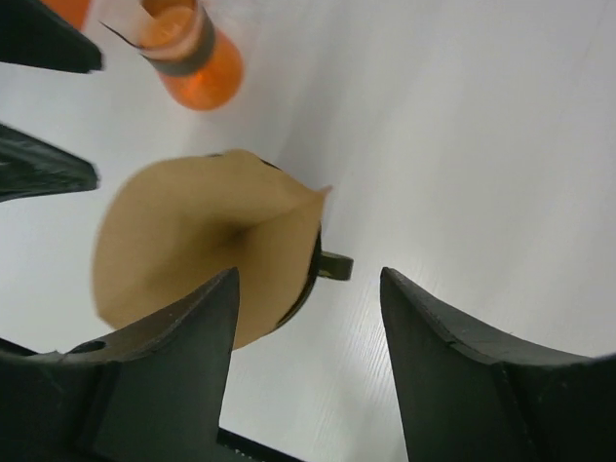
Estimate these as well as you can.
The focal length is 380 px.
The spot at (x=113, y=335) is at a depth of 86 millimeters.
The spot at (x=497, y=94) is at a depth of 404 millimeters.
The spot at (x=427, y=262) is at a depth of 407 millimeters.
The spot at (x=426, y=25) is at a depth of 411 millimeters.
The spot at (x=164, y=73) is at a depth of 347 millimeters.
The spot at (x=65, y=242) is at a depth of 434 millimeters.
